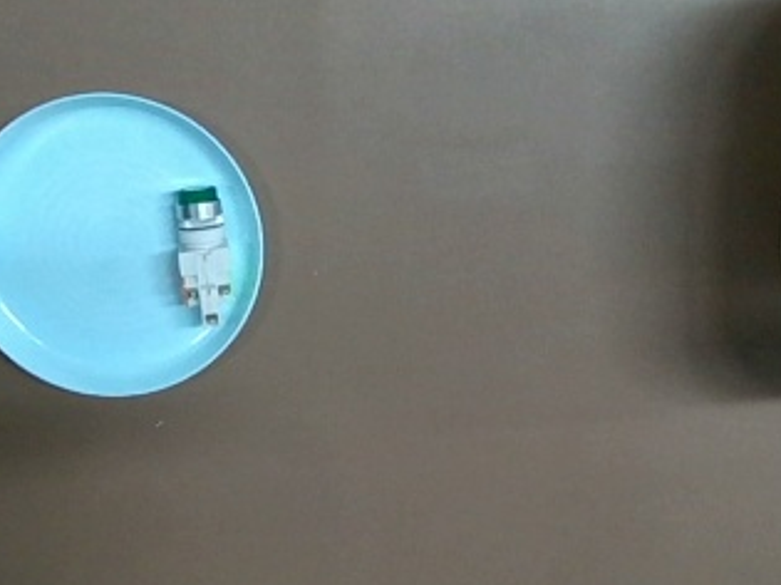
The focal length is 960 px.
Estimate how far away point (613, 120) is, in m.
0.581
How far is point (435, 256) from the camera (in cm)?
59.9
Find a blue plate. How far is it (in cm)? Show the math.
Pixel: (65, 244)
Endpoints: (107, 95), (107, 395)
Apparent size = 395 - 95 = 300 px
Real size: about 18.3 cm
Distance = focal length * real size / apparent size = 960 * 18.3 / 300 = 58.6 cm
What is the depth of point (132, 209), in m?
0.582
